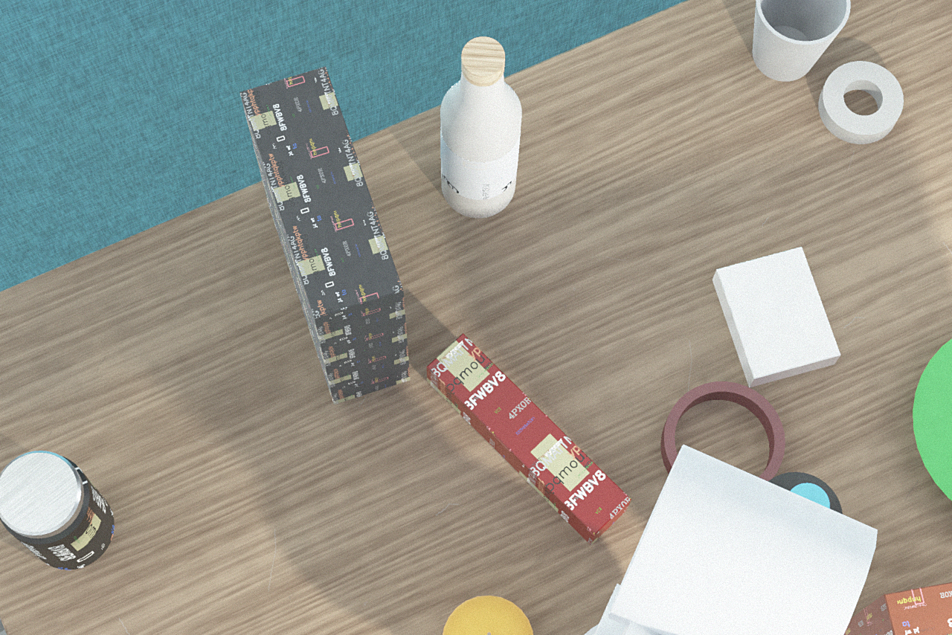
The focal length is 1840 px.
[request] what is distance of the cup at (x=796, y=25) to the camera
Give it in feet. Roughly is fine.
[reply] 5 ft
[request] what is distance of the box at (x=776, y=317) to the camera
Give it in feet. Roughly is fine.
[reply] 5 ft
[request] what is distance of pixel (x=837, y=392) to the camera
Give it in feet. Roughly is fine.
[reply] 5 ft
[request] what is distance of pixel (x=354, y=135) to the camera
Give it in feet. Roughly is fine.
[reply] 8 ft
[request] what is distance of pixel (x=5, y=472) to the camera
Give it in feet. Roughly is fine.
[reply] 4 ft
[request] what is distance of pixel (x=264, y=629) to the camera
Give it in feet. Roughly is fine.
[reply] 5 ft
